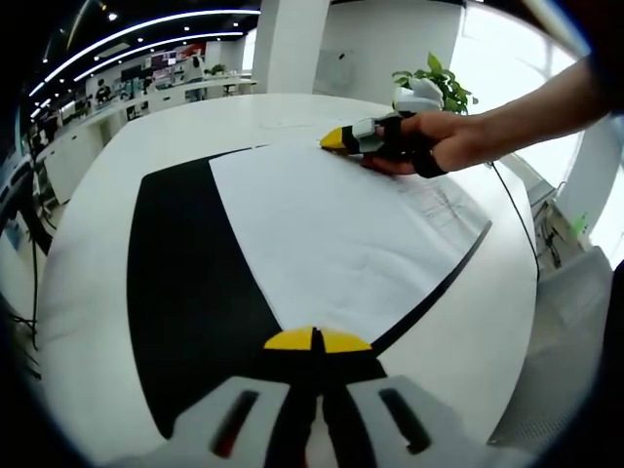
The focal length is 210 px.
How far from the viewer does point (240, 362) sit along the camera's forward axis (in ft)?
0.331

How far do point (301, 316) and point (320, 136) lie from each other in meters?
0.358

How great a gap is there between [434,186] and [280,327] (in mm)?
303

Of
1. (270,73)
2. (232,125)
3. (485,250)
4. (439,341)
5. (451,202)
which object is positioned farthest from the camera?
(270,73)

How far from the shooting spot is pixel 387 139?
225 mm

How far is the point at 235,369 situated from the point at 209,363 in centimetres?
1.7

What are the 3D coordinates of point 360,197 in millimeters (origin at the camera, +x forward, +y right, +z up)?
(229, 52, 42)

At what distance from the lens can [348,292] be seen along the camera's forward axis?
0.475 ft

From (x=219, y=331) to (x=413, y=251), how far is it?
17.5 centimetres

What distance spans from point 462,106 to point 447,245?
0.846 m

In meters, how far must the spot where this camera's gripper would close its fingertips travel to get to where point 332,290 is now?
0.036

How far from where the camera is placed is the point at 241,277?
0.470ft

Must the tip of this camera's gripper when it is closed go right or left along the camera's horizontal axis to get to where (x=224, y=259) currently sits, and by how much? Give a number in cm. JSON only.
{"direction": "left", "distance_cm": 7.5}

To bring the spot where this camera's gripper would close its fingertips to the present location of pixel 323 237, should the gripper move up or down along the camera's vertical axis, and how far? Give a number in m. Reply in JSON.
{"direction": "up", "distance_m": 0.056}

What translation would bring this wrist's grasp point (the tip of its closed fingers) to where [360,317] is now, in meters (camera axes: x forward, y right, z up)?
(0.016, 0.028, 0.001)

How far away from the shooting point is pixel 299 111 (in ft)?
1.794

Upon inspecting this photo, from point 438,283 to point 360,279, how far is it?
0.077m

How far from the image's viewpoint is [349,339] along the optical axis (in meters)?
0.094

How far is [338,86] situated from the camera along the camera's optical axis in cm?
268.0

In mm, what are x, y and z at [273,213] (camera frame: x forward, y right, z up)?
(195, -40, 20)

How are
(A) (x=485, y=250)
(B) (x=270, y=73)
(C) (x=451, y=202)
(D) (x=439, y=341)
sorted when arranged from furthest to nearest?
(B) (x=270, y=73), (C) (x=451, y=202), (A) (x=485, y=250), (D) (x=439, y=341)

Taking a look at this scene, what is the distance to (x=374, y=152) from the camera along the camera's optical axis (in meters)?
0.254

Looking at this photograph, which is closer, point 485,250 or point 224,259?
point 224,259

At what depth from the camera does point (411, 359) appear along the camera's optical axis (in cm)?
11.4

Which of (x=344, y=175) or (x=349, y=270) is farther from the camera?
(x=344, y=175)

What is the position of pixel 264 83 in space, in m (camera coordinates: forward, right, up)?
(2.120, -0.661, 1.983)

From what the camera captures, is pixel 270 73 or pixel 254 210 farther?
pixel 270 73
